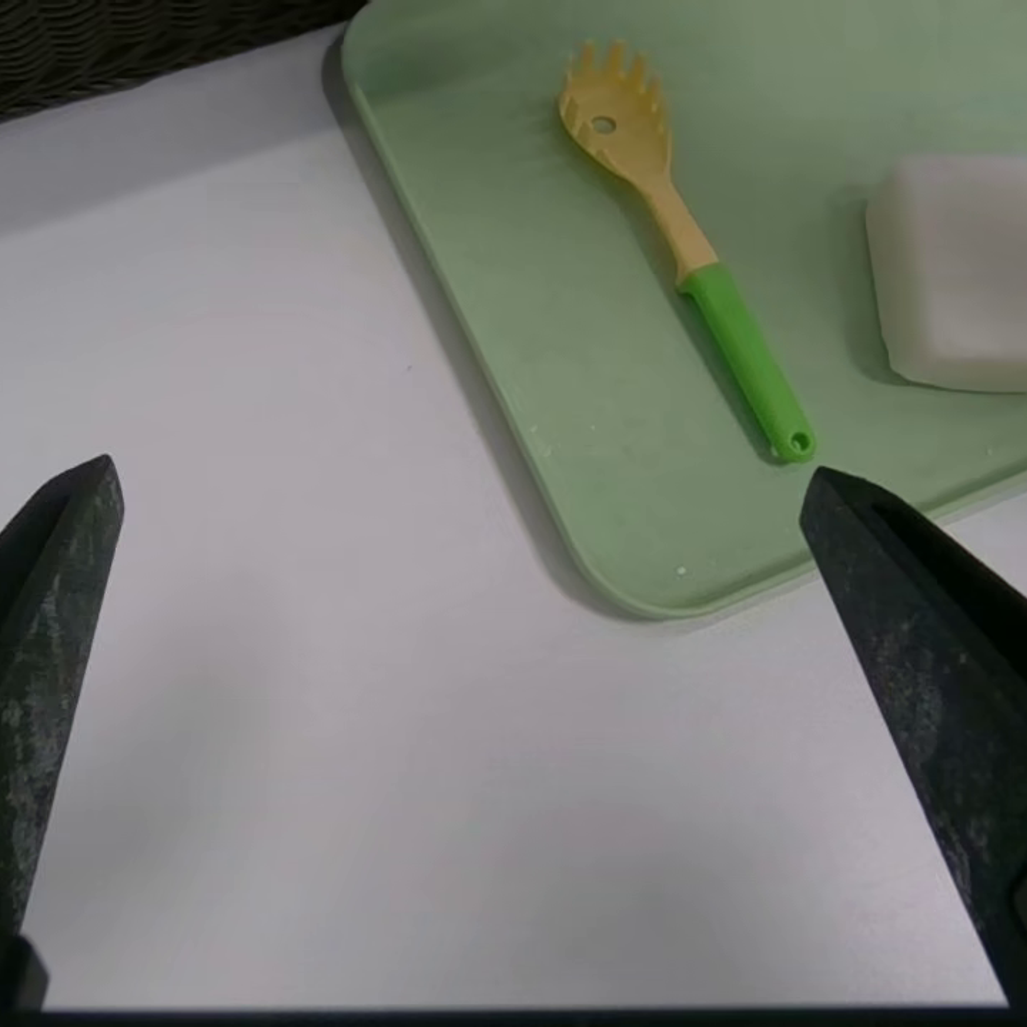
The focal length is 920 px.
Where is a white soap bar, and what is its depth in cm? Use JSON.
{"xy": [982, 308], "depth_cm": 30.5}
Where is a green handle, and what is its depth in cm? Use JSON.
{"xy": [709, 287], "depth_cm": 32.0}
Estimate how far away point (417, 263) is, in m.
0.336
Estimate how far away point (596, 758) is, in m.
0.284
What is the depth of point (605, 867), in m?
0.274
